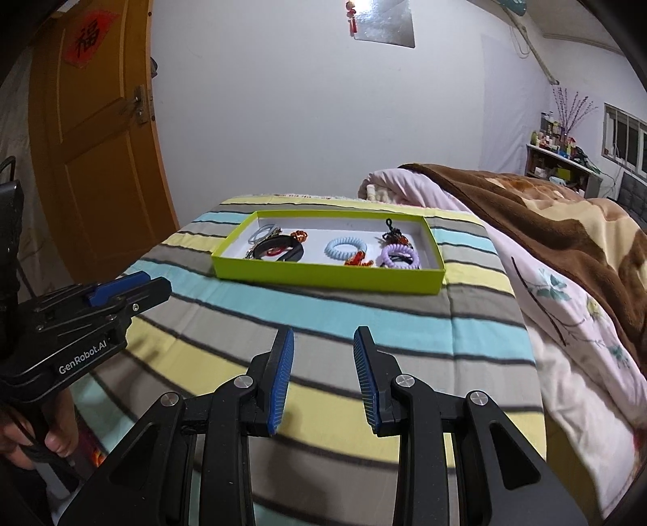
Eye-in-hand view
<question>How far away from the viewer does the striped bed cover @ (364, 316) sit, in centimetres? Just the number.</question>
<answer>24.6</answer>
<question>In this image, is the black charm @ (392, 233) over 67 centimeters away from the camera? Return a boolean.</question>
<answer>False</answer>
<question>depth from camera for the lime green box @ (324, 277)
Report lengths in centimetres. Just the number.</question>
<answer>27.4</answer>
